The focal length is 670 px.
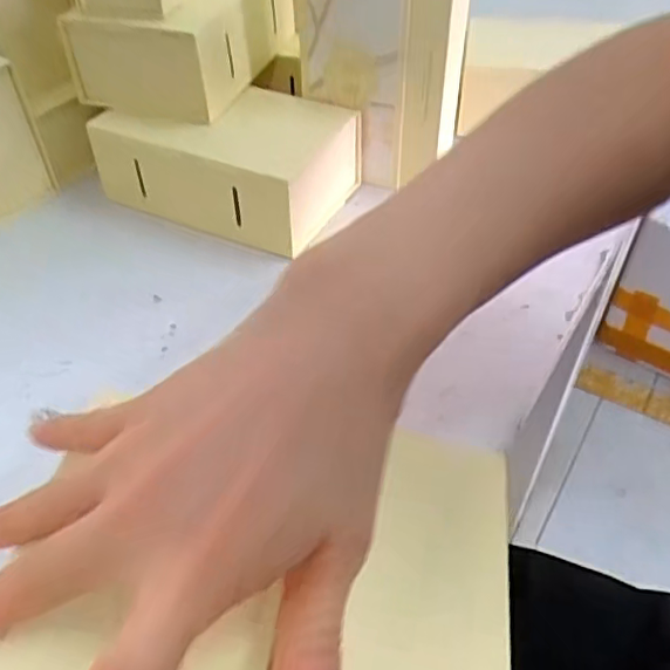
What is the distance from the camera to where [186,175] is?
1.440 feet

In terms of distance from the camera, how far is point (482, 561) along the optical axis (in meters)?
0.251

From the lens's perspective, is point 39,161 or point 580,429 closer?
point 39,161

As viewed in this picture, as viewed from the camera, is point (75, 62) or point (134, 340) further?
point (75, 62)

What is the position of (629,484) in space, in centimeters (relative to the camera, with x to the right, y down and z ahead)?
(53.1, 26.9, 120.1)

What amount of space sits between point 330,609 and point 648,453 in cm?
120.1

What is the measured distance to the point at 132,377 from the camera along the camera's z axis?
1.226ft

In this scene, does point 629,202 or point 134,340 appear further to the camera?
point 134,340

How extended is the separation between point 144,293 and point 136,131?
113mm

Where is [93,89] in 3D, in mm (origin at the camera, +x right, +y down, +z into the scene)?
(-169, -171, 464)

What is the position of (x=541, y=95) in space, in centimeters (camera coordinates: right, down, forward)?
(7.8, -9.1, 25.2)

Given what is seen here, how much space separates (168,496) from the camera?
0.185 m

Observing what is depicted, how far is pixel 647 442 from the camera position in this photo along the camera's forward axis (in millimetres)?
1247

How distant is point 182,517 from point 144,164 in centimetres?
33.0

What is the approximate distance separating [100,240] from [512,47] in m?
0.400

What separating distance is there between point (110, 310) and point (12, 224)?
0.422ft

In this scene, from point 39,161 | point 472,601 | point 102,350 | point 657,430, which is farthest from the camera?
point 657,430

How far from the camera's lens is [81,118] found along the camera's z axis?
482 millimetres

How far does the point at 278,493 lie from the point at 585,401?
121.6 cm

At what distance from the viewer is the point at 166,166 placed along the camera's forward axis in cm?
44.3

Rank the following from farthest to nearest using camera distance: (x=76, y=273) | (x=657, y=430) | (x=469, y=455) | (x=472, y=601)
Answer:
(x=657, y=430) → (x=76, y=273) → (x=469, y=455) → (x=472, y=601)

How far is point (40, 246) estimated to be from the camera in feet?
1.450

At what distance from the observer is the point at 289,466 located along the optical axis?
0.187 metres
